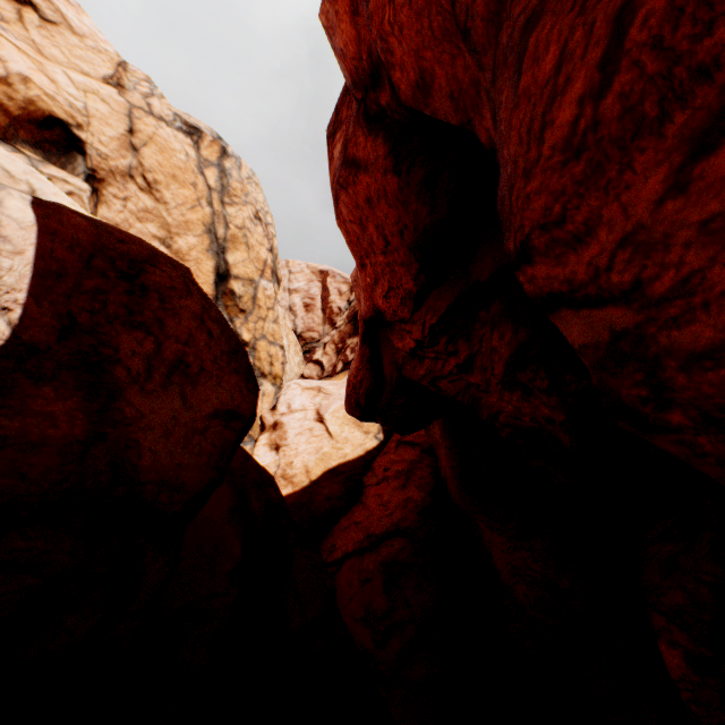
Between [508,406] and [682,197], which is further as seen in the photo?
[508,406]

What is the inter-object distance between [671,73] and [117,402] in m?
4.72

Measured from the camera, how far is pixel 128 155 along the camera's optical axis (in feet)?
50.3

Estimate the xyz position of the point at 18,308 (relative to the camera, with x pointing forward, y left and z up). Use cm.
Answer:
(322, 306, 48)

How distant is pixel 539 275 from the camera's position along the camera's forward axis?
2.69 metres

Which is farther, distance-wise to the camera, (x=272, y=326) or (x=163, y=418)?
(x=272, y=326)

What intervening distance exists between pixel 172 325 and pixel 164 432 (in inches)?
47.7

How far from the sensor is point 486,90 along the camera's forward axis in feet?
9.51

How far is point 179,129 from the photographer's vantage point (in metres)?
18.4

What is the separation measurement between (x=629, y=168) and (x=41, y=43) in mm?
22079

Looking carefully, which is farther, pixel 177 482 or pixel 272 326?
pixel 272 326

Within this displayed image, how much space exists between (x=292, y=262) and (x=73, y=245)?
44071 millimetres

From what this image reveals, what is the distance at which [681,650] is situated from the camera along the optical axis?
6840 mm

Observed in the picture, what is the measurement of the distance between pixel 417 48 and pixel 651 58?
2.27 metres

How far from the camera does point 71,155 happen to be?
13.3m

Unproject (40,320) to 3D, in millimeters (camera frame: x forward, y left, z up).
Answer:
(3344, 2973, 392)

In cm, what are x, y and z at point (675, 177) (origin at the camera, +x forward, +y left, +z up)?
(164, -141, 84)

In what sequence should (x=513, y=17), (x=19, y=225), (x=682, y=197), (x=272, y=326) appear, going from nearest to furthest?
(x=682, y=197) → (x=513, y=17) → (x=19, y=225) → (x=272, y=326)

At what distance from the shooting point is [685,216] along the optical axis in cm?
165

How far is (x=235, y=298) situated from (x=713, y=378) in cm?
2083

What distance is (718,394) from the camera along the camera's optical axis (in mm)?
1647

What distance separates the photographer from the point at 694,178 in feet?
5.16

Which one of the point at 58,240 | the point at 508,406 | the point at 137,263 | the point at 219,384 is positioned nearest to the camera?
the point at 58,240
